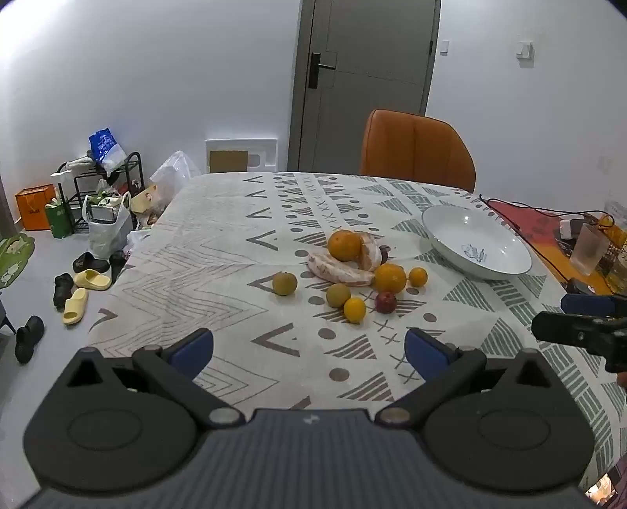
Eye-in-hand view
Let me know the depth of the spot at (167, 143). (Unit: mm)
Approx. 1581mm.
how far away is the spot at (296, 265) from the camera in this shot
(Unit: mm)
Approx. 363mm.
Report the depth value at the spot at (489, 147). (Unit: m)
Approx. 1.137m.
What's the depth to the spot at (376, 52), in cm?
Approx. 141.4cm.
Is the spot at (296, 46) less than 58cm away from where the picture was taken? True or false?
False.
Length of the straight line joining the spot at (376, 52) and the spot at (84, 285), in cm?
Approx. 214.6cm.
